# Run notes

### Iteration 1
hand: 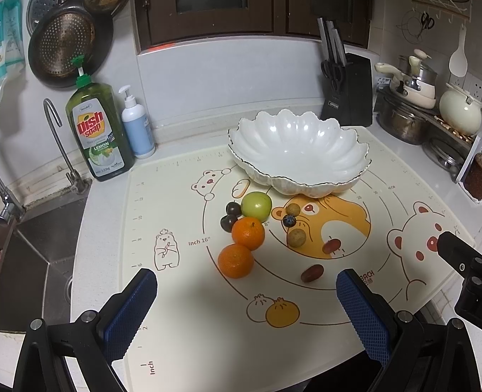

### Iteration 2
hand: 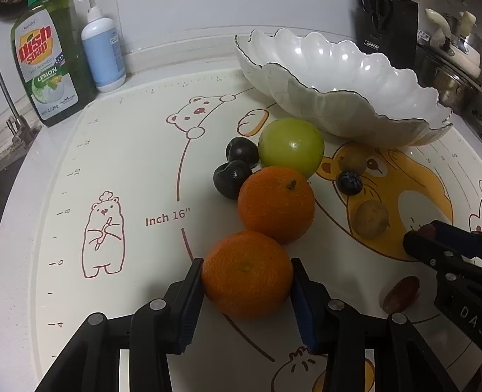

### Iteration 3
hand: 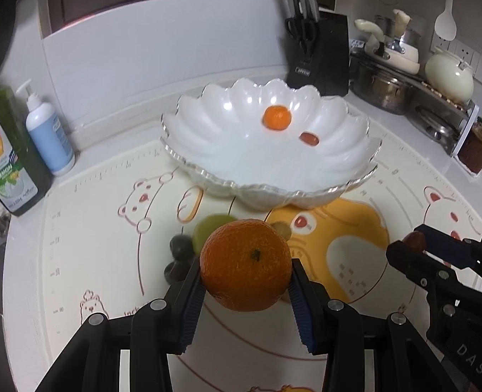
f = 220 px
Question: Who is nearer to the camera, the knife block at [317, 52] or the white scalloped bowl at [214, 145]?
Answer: The white scalloped bowl

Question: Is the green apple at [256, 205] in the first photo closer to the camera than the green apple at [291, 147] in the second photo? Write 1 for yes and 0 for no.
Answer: 0

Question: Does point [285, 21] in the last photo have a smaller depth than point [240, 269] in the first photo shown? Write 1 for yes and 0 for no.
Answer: 0

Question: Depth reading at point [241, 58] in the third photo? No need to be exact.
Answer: 43 centimetres

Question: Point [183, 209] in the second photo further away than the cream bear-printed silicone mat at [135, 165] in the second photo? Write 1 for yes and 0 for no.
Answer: 0

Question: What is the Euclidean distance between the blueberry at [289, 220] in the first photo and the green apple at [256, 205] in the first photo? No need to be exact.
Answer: 6 centimetres

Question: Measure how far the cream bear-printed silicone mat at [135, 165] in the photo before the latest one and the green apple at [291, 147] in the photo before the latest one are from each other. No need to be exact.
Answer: 14 centimetres

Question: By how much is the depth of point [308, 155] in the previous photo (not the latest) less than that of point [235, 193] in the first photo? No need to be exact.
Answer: 26 centimetres

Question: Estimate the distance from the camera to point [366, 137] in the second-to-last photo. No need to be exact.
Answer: 17 centimetres

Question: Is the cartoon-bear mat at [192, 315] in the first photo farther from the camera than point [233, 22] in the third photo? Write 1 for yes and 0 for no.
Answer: 0

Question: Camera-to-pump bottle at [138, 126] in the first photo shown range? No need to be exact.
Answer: 44 centimetres

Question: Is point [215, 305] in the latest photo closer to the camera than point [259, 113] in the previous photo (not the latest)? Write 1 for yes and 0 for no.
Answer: 1

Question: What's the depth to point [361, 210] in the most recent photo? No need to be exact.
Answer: 25 centimetres

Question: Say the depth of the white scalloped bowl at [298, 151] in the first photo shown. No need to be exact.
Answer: 48 centimetres

